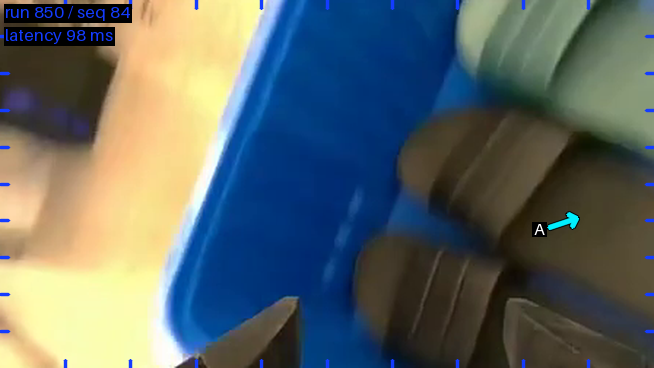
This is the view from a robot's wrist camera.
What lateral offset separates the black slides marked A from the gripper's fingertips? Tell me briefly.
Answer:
Maybe 144 mm to the right.
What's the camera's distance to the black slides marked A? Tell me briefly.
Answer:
338 mm from the camera.
